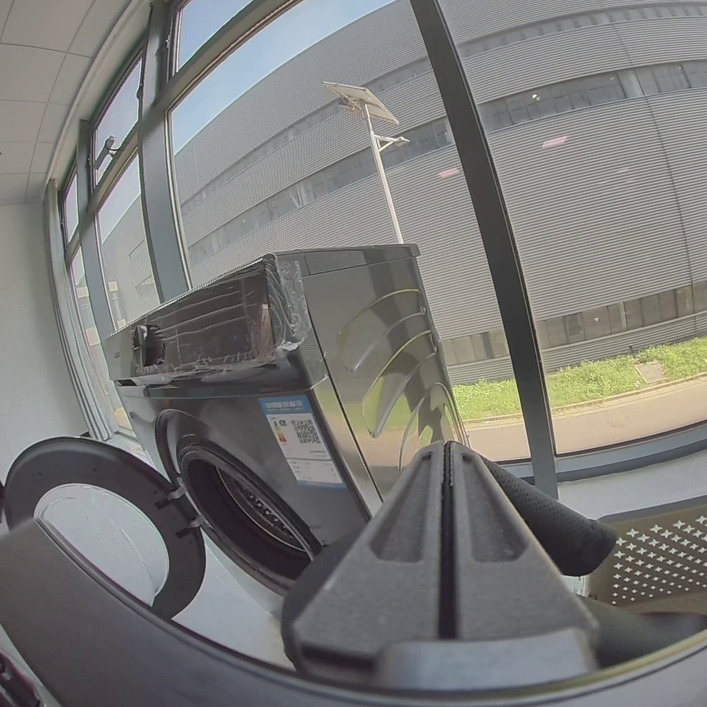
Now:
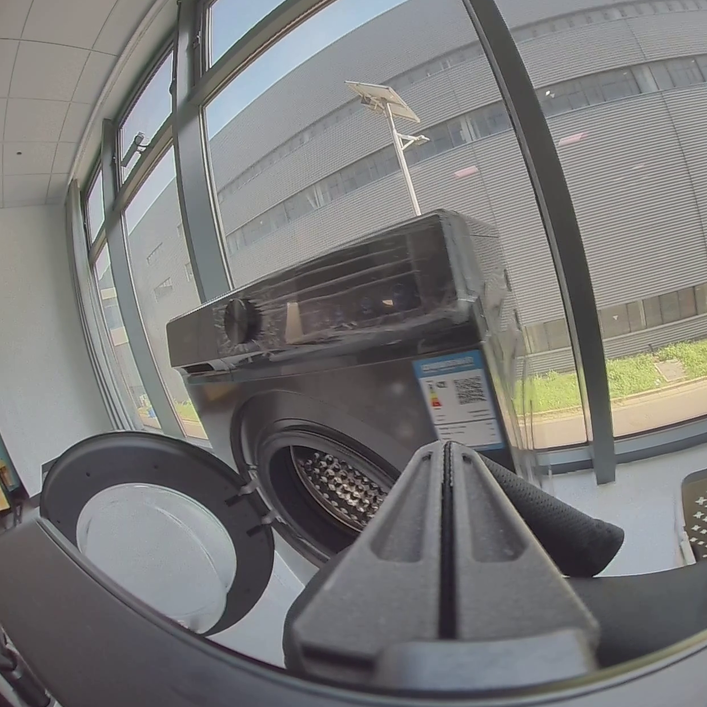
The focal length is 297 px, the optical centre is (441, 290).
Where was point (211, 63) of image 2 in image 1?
[177, 68]
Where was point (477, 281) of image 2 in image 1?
[304, 327]
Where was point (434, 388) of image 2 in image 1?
[278, 425]
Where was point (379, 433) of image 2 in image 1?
[251, 458]
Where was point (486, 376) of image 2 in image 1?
[317, 419]
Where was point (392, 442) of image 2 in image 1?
[260, 469]
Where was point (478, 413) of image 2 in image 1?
[317, 453]
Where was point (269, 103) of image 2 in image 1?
[227, 110]
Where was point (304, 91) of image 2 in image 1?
[258, 99]
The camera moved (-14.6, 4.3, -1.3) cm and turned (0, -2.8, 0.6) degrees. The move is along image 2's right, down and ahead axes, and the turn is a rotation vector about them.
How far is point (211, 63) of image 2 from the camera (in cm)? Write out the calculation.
Same point in image 1: (177, 68)
Lens distortion: too large to triangulate
Estimated depth ≈ 114.4 cm
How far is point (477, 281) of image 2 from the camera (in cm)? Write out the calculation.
Same point in image 1: (304, 327)
Lens distortion: too large to triangulate
Estimated depth ≈ 28.0 cm
